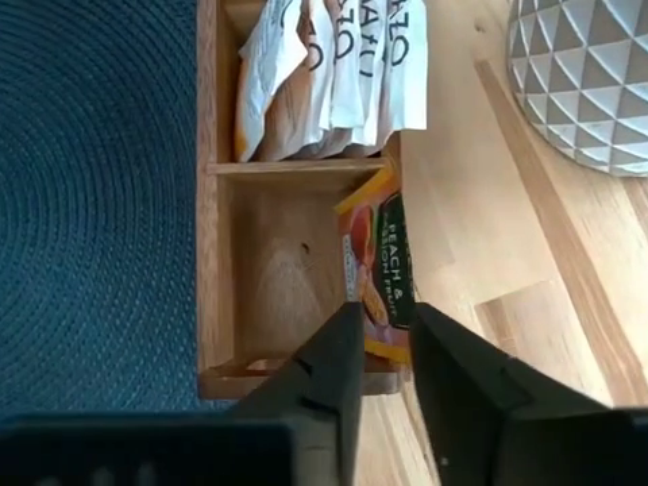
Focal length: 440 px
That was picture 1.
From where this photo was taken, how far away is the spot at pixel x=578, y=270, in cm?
Approx. 19.8 centimetres
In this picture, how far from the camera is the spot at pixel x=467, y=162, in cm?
Approx. 21.0 centimetres
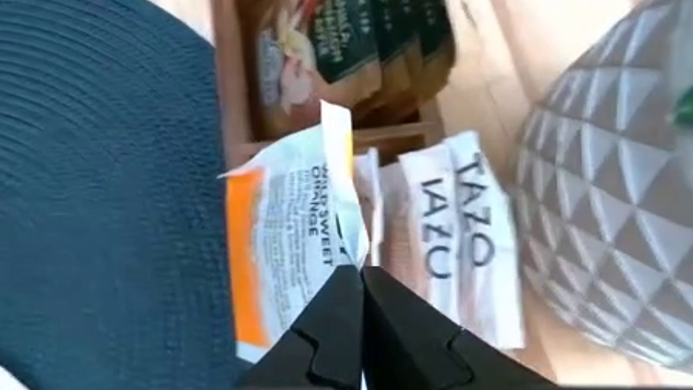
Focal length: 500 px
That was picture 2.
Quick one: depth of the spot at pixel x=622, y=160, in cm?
Approx. 12.1 centimetres
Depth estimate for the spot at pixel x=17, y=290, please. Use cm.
Approx. 21.0 centimetres
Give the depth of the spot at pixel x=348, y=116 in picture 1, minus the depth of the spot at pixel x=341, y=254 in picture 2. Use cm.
2.6 centimetres
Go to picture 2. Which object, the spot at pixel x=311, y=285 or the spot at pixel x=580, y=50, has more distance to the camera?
The spot at pixel x=580, y=50
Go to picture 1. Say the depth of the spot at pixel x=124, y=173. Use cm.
Approx. 22.6 centimetres
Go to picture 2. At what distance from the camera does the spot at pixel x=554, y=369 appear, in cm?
Approx. 21.4 centimetres
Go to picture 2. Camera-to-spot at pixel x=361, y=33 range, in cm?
Approx. 16.6 centimetres
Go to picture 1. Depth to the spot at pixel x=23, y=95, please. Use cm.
Approx. 23.6 centimetres
